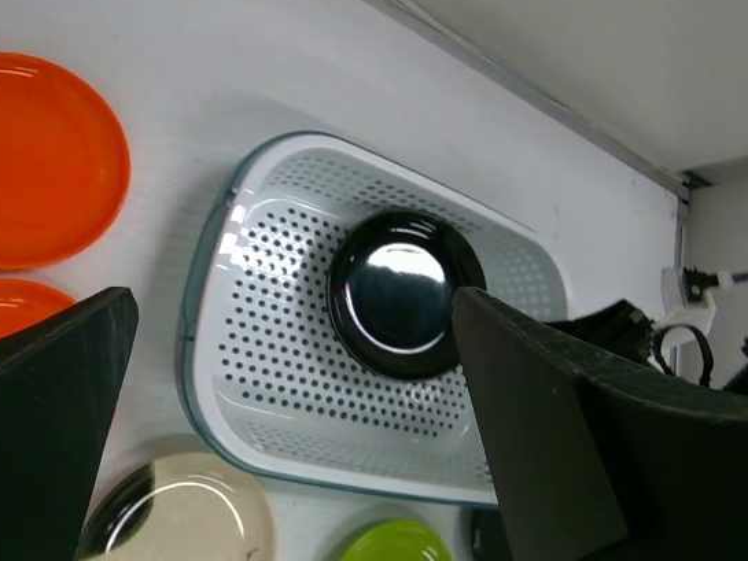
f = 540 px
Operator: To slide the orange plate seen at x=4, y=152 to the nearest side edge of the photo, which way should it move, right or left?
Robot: Left.
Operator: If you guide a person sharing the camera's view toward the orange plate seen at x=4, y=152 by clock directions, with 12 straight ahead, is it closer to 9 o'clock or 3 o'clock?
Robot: 9 o'clock.
